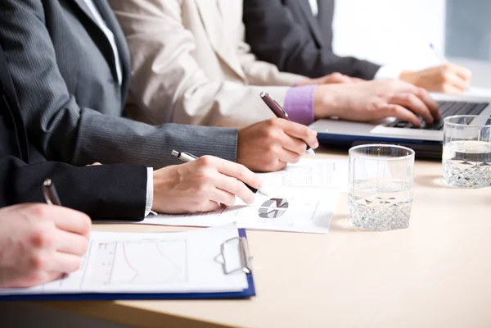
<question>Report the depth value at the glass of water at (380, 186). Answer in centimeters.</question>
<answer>108.7 centimeters</answer>
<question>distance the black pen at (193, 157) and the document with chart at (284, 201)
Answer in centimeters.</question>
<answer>13.1 centimeters</answer>
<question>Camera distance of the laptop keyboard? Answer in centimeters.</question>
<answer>146.9 centimeters</answer>
